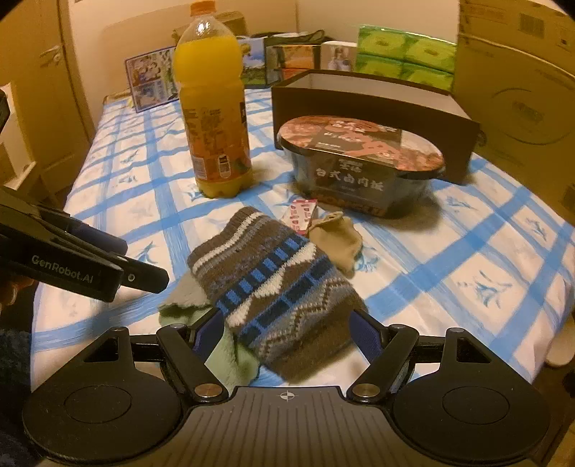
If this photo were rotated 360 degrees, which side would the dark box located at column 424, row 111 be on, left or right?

right

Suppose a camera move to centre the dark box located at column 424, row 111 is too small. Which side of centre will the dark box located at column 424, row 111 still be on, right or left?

right

